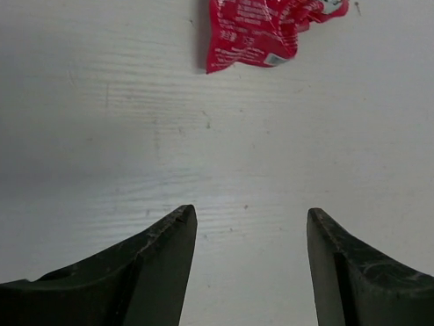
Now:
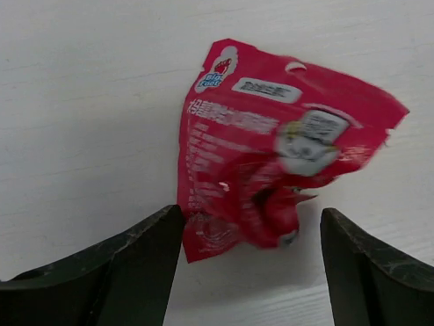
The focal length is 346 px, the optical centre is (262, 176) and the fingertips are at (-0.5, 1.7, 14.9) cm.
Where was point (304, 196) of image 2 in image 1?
[309, 25]
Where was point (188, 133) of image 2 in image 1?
out of view
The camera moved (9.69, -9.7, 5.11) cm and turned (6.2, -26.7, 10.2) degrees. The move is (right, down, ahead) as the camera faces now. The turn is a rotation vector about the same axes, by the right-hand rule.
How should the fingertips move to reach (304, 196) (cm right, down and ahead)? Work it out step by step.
Match in image 1: (309, 25)
Lens distortion: small
Corrected for the turn = (309, 25) rotated by (-6.2, 26.7, -10.2) degrees = (460, 24)
Disparity in y = 24 − 196 = -172 px
Pixels from centre = 24 − 176 = -152 px
Depth = (focal length × move down − pixels from centre × move ahead) / disparity = (346 × (-9.7) − (-152) × 5.11) / (-172) = (-3356.2 − (-776.72)) / (-172) = -2579.48 / (-172) = 15.0 cm
Right of the camera = (x − centre x) × depth / focal length = (304 − 262) × 15.0 / 346 = 1.8 cm
Down from the camera = (y − centre y) × depth / focal length = (196 − 176) × 15.0 / 346 = 0.9 cm
From the fingertips = (right, down, depth) − fingertips = (1.8, 0.9, 15.0) − (-0.5, 1.7, 14.9) = (2.3, -0.8, 0.1) cm
Between the fingers? maybe
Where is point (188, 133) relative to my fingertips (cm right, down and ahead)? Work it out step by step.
Match in image 1: out of view, so can't triangulate
Depth ≈ 13.0 cm
Right of the camera = (x − centre x) × depth / focal length = (188 − 262) × 13.0 / 346 = -2.8 cm
Down from the camera = (y − centre y) × depth / focal length = (133 − 176) × 13.0 / 346 = -1.6 cm
From the fingertips = (right, down, depth) − fingertips = (-2.8, -1.6, 13.0) − (-0.5, 1.7, 14.9) = (-2.3, -3.3, -1.9) cm
Between the fingers? no
